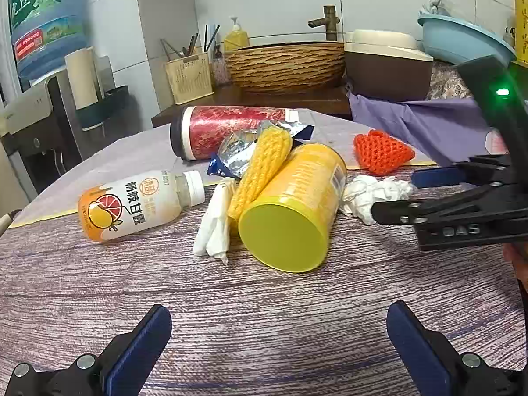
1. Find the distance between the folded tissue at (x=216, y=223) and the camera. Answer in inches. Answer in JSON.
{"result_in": 8.1}
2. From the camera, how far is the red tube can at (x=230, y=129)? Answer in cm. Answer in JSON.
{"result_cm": 34.2}
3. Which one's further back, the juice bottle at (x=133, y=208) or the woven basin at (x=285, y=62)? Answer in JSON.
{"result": "woven basin"}
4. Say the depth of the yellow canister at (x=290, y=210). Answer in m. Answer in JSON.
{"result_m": 0.181}
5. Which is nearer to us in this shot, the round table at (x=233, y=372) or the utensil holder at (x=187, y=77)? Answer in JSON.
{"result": "round table"}
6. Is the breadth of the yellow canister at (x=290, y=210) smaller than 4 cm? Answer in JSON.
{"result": false}
